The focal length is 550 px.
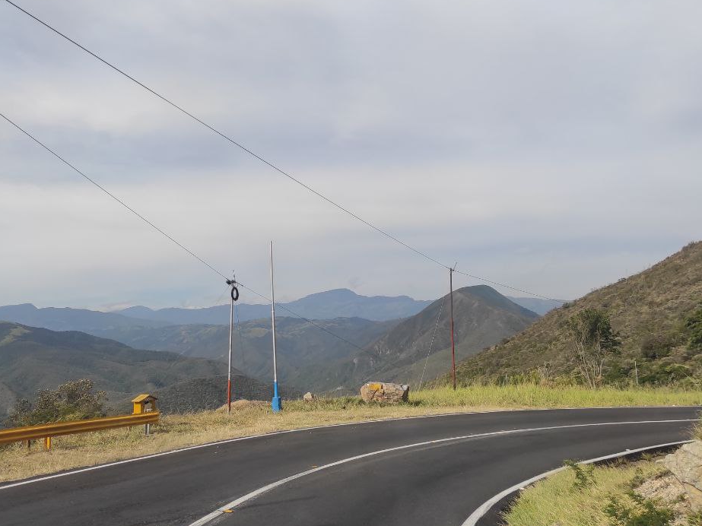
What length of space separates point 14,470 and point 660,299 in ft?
175

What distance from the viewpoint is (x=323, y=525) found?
7431 millimetres

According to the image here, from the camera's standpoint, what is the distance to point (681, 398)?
77.8 ft

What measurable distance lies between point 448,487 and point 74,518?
5.98 m

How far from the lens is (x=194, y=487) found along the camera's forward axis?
30.6 ft

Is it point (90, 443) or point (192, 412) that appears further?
point (192, 412)

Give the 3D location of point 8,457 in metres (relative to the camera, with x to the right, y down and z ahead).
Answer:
(-7.90, 4.48, 13.02)

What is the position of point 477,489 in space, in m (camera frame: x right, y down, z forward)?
(2.26, 4.03, 9.89)

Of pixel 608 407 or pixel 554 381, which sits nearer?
pixel 608 407

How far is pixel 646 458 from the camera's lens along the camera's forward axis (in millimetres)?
11679

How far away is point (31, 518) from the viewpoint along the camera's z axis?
25.2ft

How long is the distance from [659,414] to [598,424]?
3.75 meters

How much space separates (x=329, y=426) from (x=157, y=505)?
9.61m

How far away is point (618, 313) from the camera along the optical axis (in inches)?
2120

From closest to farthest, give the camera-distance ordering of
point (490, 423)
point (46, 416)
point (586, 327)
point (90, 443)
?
point (90, 443) < point (490, 423) < point (586, 327) < point (46, 416)

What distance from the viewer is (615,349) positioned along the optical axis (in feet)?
132

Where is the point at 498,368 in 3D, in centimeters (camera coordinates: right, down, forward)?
(1494, 1063, 5551)

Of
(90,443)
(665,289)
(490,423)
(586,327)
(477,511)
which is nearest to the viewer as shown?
(477,511)

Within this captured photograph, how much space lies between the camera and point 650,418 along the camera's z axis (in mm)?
18798

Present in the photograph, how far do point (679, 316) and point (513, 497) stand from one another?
137 feet

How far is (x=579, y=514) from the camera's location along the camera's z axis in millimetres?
7379

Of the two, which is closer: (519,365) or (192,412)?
(192,412)

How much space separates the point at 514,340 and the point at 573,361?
22.5 meters
